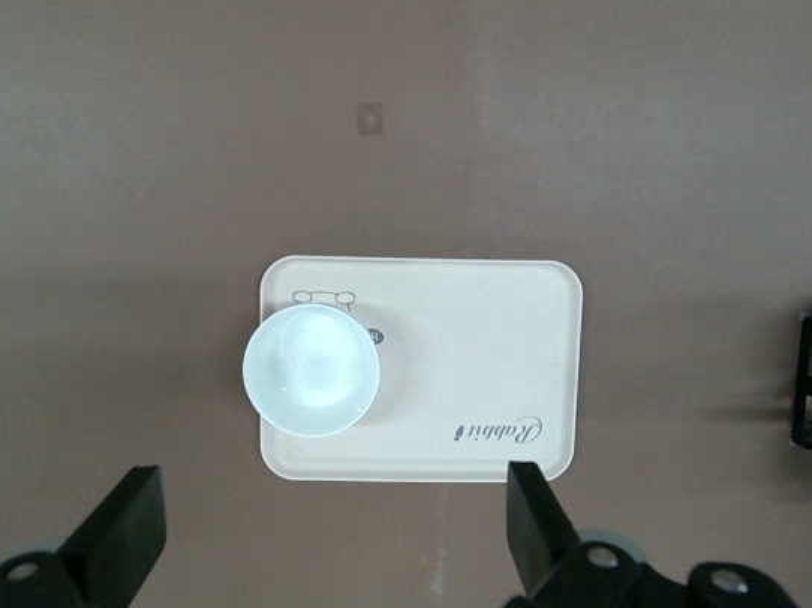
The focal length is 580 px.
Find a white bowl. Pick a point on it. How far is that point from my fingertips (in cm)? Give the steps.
Where the fingertips would meet: pixel (338, 474), depth ≈ 16.4 cm
White bowl: pixel (310, 372), depth ≈ 54.9 cm
Forward = object depth - fingertip depth = 54.9 - 16.4 = 38.5 cm
Right of the fingertips ≈ -5.0 cm
Down from the fingertips ≈ 4.8 cm
Distance = √(forward² + right² + down²) = √(38.5² + (-5.0)² + 4.8²) = 39.1 cm
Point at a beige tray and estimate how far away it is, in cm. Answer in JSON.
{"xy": [490, 354], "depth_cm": 56.4}
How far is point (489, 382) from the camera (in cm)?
56.7
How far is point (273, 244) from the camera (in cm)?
55.3
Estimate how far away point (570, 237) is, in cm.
55.6
